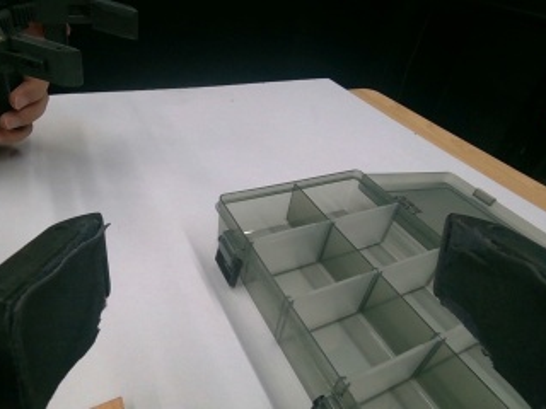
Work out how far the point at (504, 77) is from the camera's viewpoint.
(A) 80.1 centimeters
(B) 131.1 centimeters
B

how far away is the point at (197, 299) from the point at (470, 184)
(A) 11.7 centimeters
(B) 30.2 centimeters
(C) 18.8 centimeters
B

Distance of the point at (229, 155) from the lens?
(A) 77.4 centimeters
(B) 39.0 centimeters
B

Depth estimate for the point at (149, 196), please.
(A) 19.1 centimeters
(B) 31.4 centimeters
B

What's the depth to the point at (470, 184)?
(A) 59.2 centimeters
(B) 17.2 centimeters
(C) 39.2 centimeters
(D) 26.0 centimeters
C

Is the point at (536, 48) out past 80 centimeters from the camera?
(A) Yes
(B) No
A

